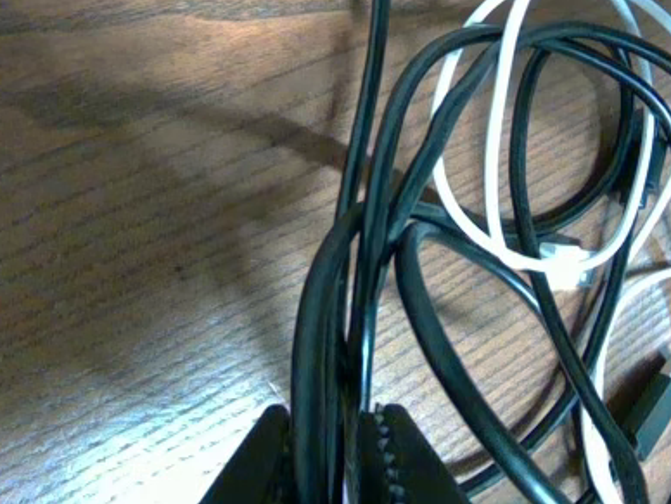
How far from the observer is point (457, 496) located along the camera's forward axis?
65 millimetres

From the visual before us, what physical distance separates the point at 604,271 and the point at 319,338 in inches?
5.26

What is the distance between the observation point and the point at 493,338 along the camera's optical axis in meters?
0.171

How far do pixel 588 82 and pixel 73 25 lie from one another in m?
0.156

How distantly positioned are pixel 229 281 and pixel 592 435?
0.127 m

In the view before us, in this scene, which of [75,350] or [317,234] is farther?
[317,234]

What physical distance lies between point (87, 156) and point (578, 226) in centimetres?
14.7

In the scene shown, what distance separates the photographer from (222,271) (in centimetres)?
13.7

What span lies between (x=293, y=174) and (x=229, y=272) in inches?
1.18

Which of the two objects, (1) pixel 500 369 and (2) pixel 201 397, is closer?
(2) pixel 201 397

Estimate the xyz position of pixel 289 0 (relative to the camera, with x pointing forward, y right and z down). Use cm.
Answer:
(14.3, -1.2, -6.5)

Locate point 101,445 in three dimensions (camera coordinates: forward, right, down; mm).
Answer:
(126, -52, 43)

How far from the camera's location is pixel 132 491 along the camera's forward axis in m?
0.129

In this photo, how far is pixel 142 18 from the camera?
0.422 ft

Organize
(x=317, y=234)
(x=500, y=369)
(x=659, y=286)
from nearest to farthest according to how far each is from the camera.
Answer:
(x=317, y=234) → (x=500, y=369) → (x=659, y=286)

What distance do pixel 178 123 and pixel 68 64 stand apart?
0.087 ft

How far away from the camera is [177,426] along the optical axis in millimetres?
133

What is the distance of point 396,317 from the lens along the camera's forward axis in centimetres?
15.7

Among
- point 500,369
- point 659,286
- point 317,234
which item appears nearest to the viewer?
point 317,234

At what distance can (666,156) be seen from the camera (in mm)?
196

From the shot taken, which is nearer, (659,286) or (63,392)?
(63,392)

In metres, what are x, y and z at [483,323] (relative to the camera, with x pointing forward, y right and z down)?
(0.169, 0.044, 0.021)

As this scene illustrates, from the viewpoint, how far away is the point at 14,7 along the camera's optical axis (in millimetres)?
118
